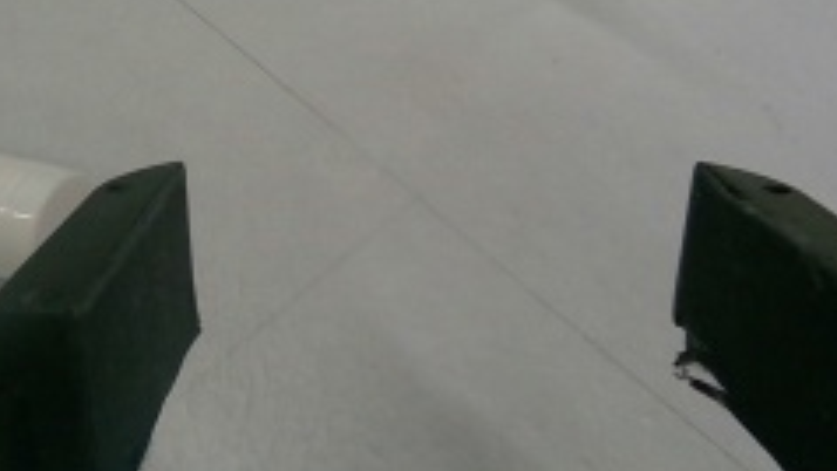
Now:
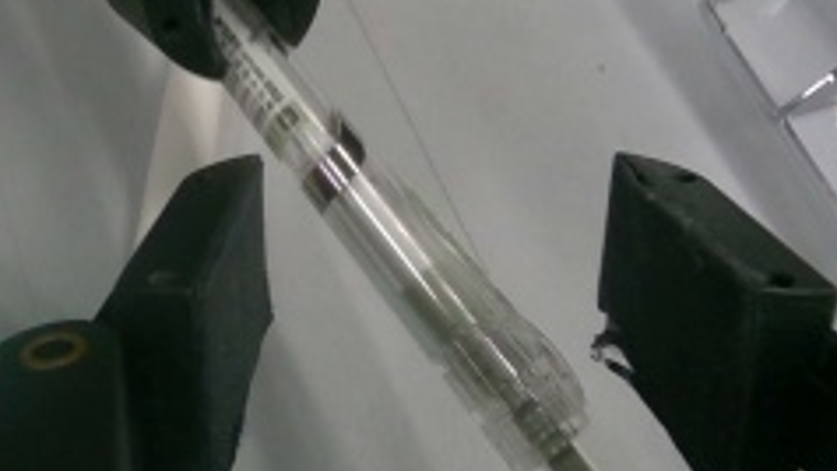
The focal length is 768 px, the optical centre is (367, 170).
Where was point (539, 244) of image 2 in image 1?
out of view
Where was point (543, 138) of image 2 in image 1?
out of view
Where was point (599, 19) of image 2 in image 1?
out of view
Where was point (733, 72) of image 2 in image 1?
out of view
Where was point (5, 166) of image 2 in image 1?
out of view
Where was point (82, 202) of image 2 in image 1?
out of view
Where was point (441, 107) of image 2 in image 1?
out of view
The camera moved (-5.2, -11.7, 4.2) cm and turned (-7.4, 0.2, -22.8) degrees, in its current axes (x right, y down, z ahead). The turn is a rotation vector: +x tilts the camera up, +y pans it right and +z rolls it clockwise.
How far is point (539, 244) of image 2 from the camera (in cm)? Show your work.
In image 1: out of view, so can't triangulate
Depth: about 17.9 cm
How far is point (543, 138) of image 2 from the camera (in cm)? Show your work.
In image 1: out of view, so can't triangulate
Depth: about 19.3 cm
